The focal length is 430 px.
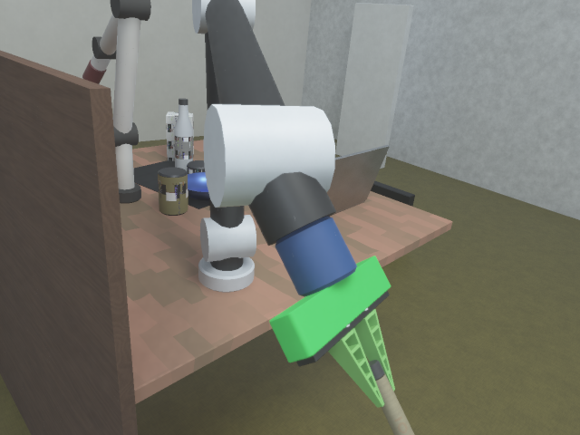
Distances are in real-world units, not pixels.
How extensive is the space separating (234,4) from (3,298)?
0.889 metres

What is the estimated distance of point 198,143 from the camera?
1775 millimetres

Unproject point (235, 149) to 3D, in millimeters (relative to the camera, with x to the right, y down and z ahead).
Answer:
(-40, -50, 315)

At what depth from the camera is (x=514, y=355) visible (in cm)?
175.6

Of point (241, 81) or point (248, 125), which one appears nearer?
point (248, 125)

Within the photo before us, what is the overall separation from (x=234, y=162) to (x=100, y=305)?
32.2cm

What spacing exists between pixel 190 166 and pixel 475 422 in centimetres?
126.4

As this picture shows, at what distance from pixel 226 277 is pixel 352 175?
0.511 meters

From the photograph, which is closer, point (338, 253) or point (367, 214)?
point (338, 253)

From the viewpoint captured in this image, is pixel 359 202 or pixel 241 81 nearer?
pixel 241 81

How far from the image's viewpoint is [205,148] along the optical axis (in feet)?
1.246

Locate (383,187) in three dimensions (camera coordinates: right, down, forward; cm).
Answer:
(56.3, -18.2, 257.5)

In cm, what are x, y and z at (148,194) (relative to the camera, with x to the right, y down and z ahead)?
(-40.6, -6.6, 122.6)

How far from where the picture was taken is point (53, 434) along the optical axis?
98.3 centimetres

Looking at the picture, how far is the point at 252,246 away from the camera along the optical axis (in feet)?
2.638

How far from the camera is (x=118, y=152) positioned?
1.109 metres

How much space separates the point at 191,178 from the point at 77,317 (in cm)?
72.2

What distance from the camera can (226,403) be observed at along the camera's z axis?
1.409 m

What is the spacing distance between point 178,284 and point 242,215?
0.606 ft

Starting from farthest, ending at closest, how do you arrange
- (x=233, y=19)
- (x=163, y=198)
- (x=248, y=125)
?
1. (x=163, y=198)
2. (x=233, y=19)
3. (x=248, y=125)

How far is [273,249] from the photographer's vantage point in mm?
988

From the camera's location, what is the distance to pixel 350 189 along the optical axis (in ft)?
3.919

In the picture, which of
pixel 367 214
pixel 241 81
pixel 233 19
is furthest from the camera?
pixel 367 214
